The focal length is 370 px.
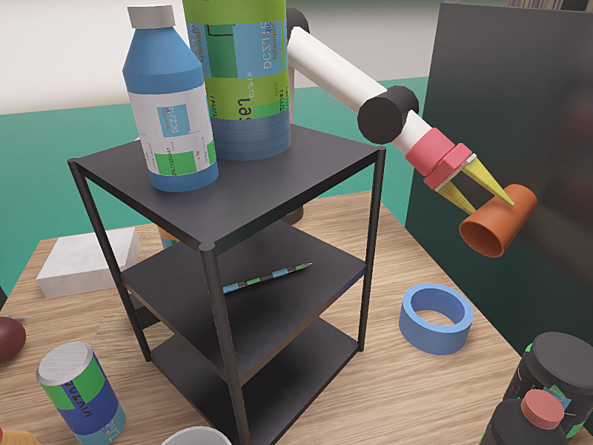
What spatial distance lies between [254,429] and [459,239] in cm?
60.0

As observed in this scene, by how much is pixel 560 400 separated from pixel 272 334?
0.303 meters

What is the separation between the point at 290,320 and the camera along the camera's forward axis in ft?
1.251

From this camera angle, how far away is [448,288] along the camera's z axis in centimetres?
57.7

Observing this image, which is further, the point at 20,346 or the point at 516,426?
the point at 20,346

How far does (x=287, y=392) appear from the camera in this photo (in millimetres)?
476

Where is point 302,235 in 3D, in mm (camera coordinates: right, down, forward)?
(8, 18, 508)

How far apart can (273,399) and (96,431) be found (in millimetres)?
202

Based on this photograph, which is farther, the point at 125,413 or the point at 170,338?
the point at 170,338

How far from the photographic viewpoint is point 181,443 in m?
0.362

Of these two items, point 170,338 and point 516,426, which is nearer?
point 516,426

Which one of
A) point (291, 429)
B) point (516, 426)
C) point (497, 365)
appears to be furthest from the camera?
point (497, 365)

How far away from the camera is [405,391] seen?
1.595 feet

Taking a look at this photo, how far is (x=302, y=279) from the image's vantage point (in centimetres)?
43.3

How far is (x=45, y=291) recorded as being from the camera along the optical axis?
64.1 cm

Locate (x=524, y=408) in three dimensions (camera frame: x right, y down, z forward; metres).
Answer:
(0.205, 0.167, 0.333)

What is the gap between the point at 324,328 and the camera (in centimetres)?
56.1

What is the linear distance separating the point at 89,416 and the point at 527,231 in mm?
690

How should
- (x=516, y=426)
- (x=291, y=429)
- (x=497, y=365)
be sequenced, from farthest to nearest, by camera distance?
(x=497, y=365) → (x=291, y=429) → (x=516, y=426)

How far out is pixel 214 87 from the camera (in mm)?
322

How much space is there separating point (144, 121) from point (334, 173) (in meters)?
0.159

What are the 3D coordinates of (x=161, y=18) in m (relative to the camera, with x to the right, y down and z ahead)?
(-0.092, -0.138, 0.252)

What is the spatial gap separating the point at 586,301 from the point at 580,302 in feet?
0.035
